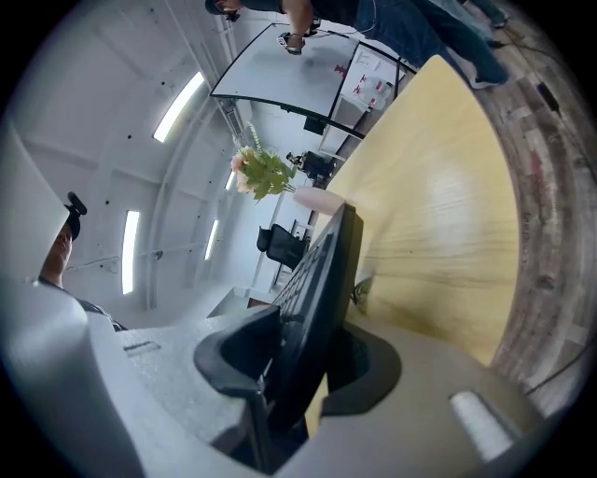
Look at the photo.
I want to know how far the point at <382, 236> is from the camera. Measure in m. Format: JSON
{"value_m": 0.17}
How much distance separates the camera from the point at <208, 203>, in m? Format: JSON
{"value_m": 3.79}
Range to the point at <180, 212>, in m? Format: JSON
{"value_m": 2.82}
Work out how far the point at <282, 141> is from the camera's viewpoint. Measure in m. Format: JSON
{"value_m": 4.42}
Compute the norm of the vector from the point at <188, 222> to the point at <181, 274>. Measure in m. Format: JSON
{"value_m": 1.52}
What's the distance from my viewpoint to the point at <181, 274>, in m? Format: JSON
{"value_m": 3.28}
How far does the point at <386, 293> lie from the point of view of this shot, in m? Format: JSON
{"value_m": 0.13}
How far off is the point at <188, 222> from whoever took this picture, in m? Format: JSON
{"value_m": 3.22}
